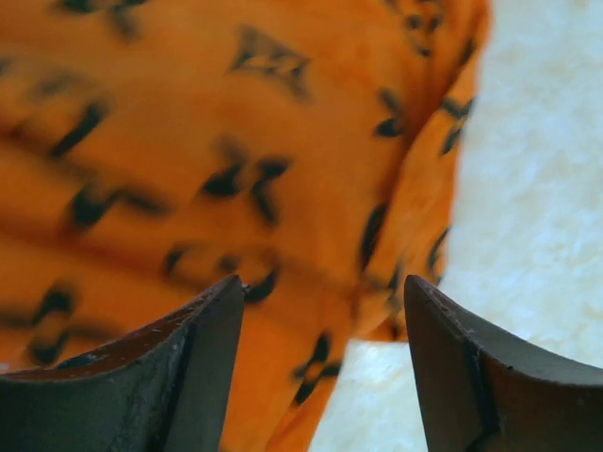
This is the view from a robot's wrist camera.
Lateral offset, tool tip to the pillowcase at x=170, y=122? (Unit: mm) Count right as positive.
-80
I want to know how far the pillowcase at x=170, y=122 is from the camera. (Unit: mm)
206
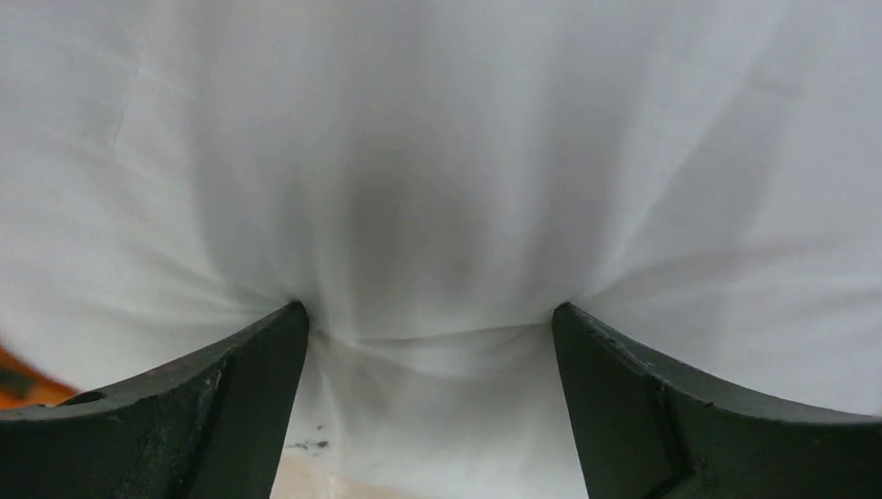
Lateral offset, tool tip to the pillow at x=437, y=156? (Unit: mm) Count right as positive.
3
I want to know how far the pillow at x=437, y=156 is from the camera. (Unit: mm)
118
